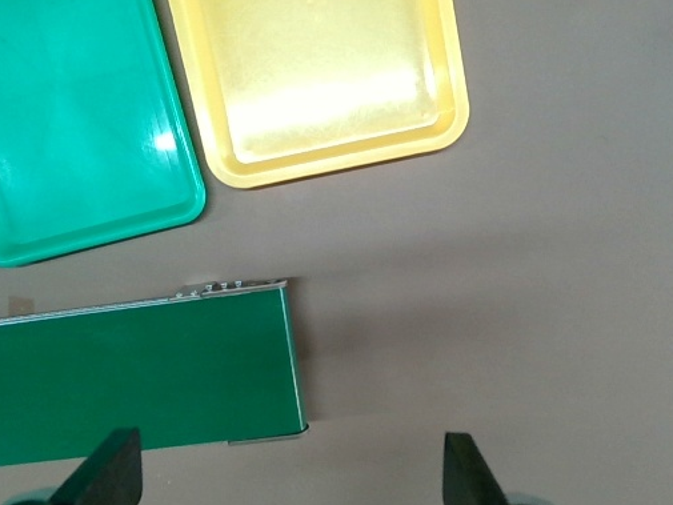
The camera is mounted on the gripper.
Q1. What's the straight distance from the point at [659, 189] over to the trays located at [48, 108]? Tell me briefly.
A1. 64.6 centimetres

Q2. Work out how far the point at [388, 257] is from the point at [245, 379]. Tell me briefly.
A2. About 19.4 centimetres.

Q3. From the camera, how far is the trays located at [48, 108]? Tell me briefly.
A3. Maybe 53.6 centimetres.

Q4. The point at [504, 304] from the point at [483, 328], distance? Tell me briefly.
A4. Around 3.5 centimetres.

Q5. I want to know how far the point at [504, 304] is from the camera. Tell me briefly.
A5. Around 56.2 centimetres.

